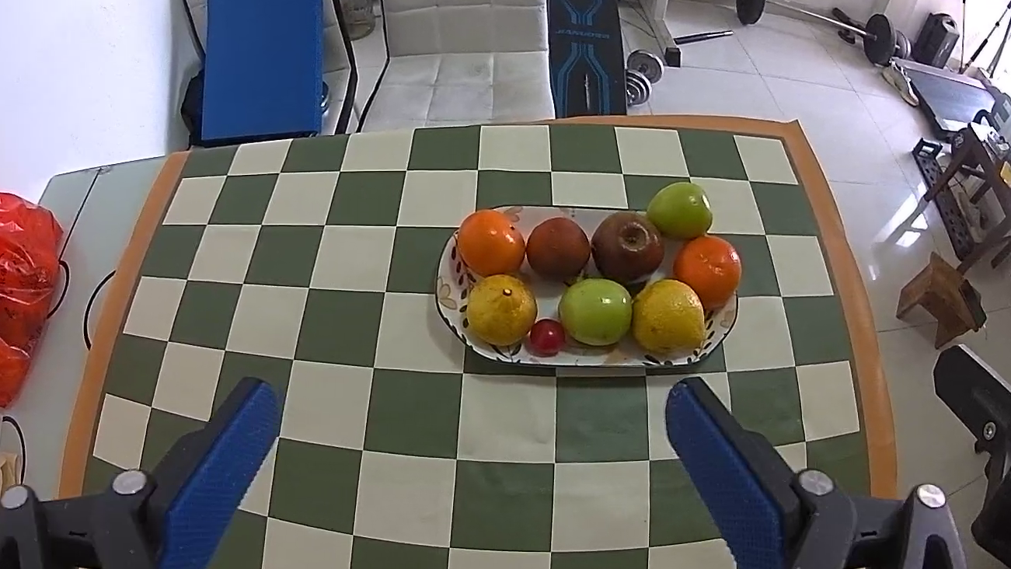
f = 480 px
Give your best guess for how wide the brown apple at <627, 245> is. Give it in metres.
=> 0.061 m
Give your best guess for how wide the green apple at <597, 308> is. Give it in metres.
=> 0.059 m
Give your best guess for how wide the yellow lemon-like fruit at <502, 308> is. Give it in metres.
=> 0.056 m
Give me the depth of the plate. Give it in metres.
=> 0.425 m
Any idea how far the green apple at <597, 308> is from the plate at <454, 280>? Give it in metres.
=> 0.130 m
Depth estimate for the green apple at <597, 308>, please. Give it in metres.
=> 0.363 m
